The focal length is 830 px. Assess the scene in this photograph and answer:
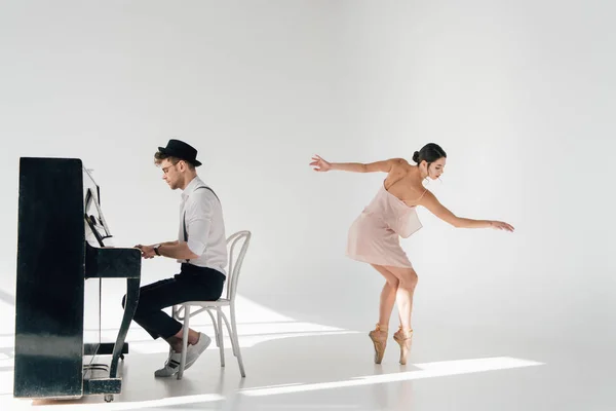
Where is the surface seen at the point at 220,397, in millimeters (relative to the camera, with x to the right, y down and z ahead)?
(-371, 809, 3516)

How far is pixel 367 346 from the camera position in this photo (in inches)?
201

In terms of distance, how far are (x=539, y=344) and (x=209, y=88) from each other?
12.0 ft

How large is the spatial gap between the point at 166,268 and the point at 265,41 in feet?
7.29

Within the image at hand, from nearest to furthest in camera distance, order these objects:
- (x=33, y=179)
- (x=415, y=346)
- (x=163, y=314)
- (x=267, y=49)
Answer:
(x=33, y=179)
(x=163, y=314)
(x=415, y=346)
(x=267, y=49)

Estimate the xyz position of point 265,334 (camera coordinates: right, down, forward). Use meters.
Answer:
(-0.29, 0.88, 5.69)

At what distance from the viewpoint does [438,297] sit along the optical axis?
678 cm

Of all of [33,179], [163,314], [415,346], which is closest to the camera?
[33,179]

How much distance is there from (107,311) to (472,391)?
3.65 m

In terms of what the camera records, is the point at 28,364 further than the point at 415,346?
No

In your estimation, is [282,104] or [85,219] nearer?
[85,219]

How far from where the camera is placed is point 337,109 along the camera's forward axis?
777 cm

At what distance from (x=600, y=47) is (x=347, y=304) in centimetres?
299

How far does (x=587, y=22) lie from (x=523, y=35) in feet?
1.95

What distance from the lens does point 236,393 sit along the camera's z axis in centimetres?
363

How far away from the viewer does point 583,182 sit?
18.5 ft

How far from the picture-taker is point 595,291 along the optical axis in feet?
18.1

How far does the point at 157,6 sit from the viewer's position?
23.6ft

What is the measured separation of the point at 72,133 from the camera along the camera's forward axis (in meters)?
6.89

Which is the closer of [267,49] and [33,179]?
[33,179]

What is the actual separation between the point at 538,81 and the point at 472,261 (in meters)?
1.50

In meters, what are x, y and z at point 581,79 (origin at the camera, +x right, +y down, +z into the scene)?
(1.86, -0.85, 5.66)

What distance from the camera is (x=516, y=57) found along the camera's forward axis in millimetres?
6164
